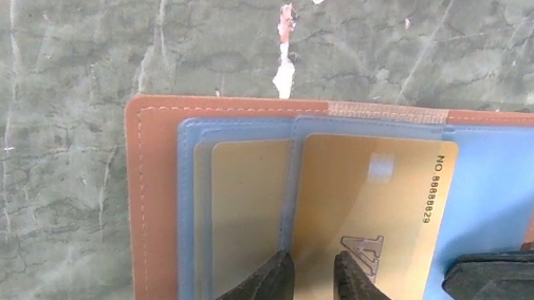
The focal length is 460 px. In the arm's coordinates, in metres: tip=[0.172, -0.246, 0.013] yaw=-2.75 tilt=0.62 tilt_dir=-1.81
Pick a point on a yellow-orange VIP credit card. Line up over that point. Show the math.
Yellow-orange VIP credit card: at (375, 181)
Spot straight below the gripper: (302, 252)
Error right in the image ~ 0.026 m
Error up in the image ~ 0.022 m
Image right, in the arm's axes = (cos(yaw), sin(yaw)) = (cos(-2.75), sin(-2.75)) = (-0.924, -0.382)
Image up, in the arm's axes = (-sin(yaw), cos(yaw)) = (0.382, -0.924)
Move = error right * image right + error up * image up = 0.026 * (-0.924, -0.382) + 0.022 * (0.382, -0.924) = (-0.016, -0.030) m
New position = tip + move = (0.172, -0.246) + (-0.016, -0.030) = (0.156, -0.276) m
Length of the move = sqrt((-0.016)**2 + (-0.030)**2) = 0.034 m
Lined up before moving (within 0.02 m)? 0.034 >= 0.02, so no
